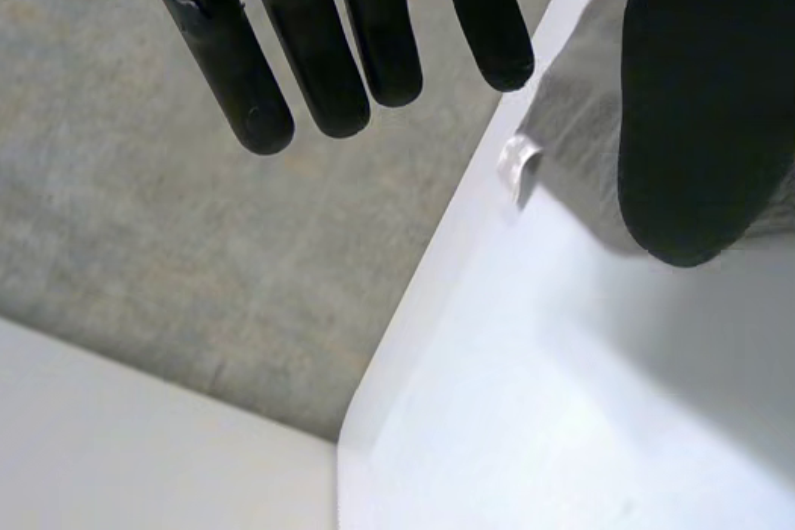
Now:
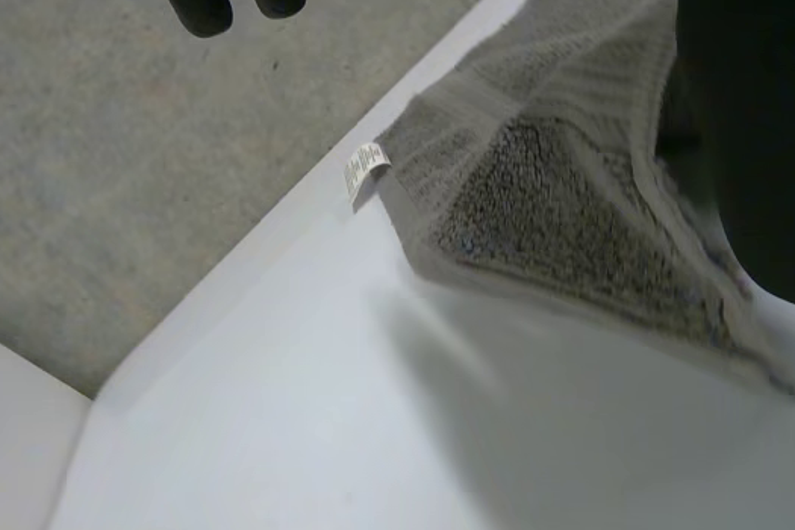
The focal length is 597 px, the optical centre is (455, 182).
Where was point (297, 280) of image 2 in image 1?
[487, 291]
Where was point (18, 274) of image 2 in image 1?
[243, 348]
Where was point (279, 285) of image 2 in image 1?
[470, 300]
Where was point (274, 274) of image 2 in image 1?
[462, 291]
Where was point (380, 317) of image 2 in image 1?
[589, 308]
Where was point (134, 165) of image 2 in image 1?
[304, 226]
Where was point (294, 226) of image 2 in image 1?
[464, 239]
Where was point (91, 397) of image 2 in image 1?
[334, 440]
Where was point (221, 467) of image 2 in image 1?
[478, 489]
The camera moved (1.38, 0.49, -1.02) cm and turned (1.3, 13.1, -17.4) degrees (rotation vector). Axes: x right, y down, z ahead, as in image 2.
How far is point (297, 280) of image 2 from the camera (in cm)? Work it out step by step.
Match in image 1: (487, 291)
Lens distortion: small
With the camera's turn undone = (487, 291) rotated by (-1.3, -13.1, 17.4) degrees = (314, 291)
Parallax in x = 314 - 297 = 17 px
Pixels from centre = 314 - 455 = -141 px
Depth = (focal length * move right - pixels from centre * move ahead) / parallax = (597 * 1.38 - (-141) * (-1.02)) / 17 = (823.86 - 143.82) / 17 = 680.04 / 17 = 40.0 cm
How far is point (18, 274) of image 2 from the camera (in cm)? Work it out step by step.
Match in image 1: (243, 348)
Lens distortion: small
With the camera's turn undone = (243, 348) rotated by (-1.3, -13.1, 17.4) degrees = (22, 282)
Parallax in y = 282 - 274 = 8 px, too small to triangulate
Depth by eye: about 54.1 cm
